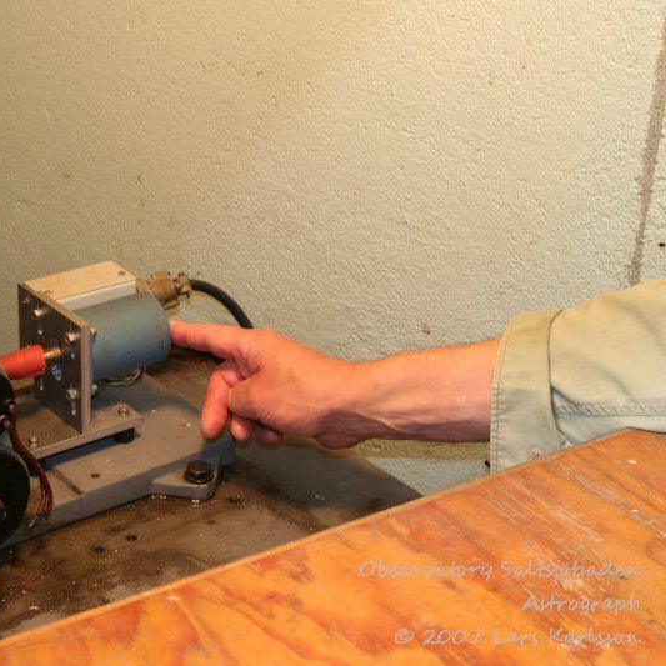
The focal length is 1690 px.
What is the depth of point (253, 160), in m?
1.899
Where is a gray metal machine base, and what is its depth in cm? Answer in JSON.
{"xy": [80, 471], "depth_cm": 158.1}
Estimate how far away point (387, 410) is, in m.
1.590
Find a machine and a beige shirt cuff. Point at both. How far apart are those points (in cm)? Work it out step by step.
Machine: pixel (4, 441), depth ≈ 148.0 cm
Beige shirt cuff: pixel (524, 394), depth ≈ 143.2 cm
Offset in the image plane ≈ 44.8 cm
Depth offset = 148.0 − 143.2 = 4.8 cm
Distance = √(offset in the image plane² + depth offset²) = √(44.8² + 4.8²) = 45.1 cm
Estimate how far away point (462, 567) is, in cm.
122.5
